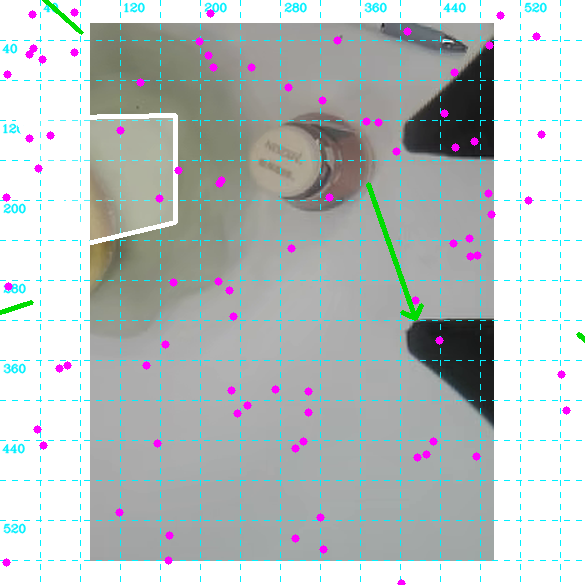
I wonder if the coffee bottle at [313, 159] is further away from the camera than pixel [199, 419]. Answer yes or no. No
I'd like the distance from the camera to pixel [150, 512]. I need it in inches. 21.0 inches
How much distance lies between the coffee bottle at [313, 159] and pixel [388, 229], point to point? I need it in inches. 6.6 inches
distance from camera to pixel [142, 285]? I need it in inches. 18.3 inches
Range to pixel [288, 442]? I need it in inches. 19.6 inches
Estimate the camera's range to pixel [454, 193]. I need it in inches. 17.3 inches
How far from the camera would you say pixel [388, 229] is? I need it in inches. 17.8 inches
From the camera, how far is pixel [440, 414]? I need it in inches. 18.5 inches
